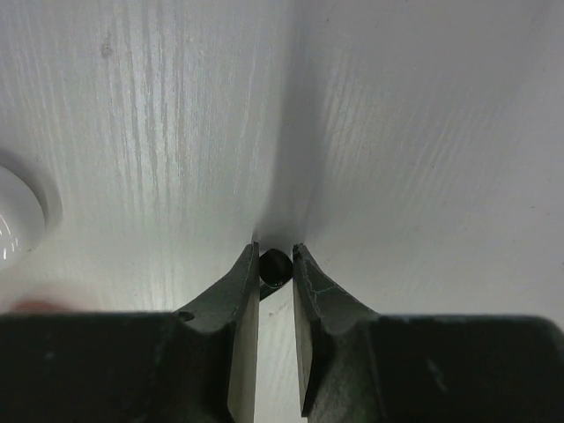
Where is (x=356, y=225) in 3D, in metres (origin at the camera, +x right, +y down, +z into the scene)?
(0.033, 0.005, 0.150)

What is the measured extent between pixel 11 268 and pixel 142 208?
0.237 ft

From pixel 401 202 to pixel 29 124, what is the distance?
0.15m

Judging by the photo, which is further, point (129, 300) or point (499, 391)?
point (129, 300)

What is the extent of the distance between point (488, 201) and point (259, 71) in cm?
10.9

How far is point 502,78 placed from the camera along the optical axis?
0.12 meters

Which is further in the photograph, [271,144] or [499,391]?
[271,144]

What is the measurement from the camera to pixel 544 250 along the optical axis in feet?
0.52

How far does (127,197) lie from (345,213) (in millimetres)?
91

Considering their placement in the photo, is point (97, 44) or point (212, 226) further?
point (212, 226)

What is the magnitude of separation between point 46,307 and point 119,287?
4.0 centimetres

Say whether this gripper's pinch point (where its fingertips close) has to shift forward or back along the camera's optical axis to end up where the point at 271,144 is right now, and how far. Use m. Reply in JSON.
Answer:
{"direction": "back", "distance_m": 0.018}

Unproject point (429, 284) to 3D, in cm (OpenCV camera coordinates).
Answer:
(7.2, 3.5, 16.8)

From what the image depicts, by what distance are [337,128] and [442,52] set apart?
43mm

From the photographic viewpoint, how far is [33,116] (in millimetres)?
124

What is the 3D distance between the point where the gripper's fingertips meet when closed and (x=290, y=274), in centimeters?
1.2

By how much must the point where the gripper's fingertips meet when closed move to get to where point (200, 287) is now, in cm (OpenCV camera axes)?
(-3.7, 1.9, 1.5)

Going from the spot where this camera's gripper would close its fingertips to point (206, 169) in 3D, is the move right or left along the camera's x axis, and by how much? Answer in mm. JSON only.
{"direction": "left", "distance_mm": 28}

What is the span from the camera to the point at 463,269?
0.537 feet

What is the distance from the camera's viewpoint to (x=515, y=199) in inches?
5.75

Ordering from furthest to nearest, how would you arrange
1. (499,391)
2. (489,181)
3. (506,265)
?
1. (506,265)
2. (489,181)
3. (499,391)

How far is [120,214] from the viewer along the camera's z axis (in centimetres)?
14.4

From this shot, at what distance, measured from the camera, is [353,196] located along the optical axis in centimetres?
14.3

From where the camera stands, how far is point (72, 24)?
11.0 cm

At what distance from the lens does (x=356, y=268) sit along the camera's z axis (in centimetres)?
16.2

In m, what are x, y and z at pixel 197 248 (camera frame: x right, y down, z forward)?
(-0.037, 0.016, 0.154)

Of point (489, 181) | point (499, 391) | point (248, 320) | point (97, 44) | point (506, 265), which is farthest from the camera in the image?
point (506, 265)
